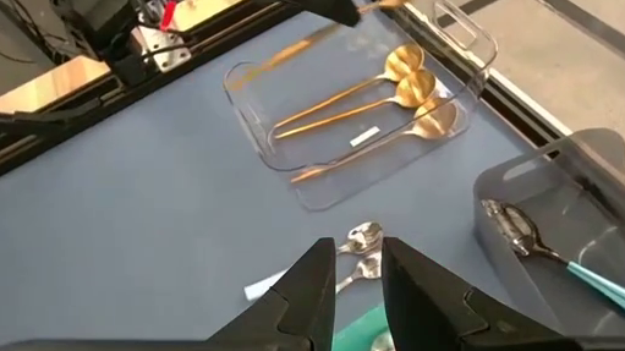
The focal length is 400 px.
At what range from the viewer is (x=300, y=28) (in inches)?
24.39

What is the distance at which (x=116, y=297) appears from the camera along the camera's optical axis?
1.476 ft

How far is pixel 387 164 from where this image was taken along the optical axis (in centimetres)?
46.1

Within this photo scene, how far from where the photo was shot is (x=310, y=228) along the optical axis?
44.1cm

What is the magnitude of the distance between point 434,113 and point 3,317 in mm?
556

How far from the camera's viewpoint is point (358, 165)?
1.537ft

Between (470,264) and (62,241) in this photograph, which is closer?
(470,264)

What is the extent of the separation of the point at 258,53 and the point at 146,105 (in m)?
0.186

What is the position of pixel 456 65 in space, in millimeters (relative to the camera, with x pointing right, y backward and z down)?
(180, -494, -137)

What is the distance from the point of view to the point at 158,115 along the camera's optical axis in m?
0.590

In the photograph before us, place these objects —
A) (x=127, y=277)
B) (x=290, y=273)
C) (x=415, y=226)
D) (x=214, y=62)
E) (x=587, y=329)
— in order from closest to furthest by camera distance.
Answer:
(x=290, y=273) < (x=587, y=329) < (x=415, y=226) < (x=127, y=277) < (x=214, y=62)

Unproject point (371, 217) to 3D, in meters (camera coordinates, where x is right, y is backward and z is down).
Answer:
(0.064, -0.432, 0.045)

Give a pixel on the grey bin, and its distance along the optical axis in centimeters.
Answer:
[601,168], 35.0 centimeters

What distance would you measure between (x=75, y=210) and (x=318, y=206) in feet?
1.081

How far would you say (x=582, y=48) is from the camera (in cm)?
151.6

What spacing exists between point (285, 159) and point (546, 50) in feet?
4.918

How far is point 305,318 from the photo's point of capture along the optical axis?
0.063 m

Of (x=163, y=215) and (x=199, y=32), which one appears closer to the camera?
(x=163, y=215)
